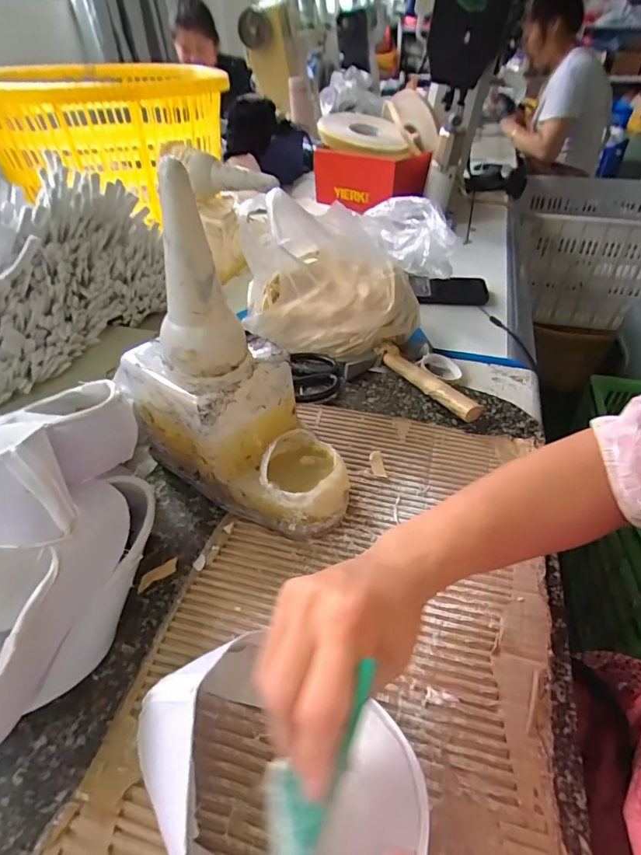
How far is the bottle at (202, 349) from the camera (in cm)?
35.2
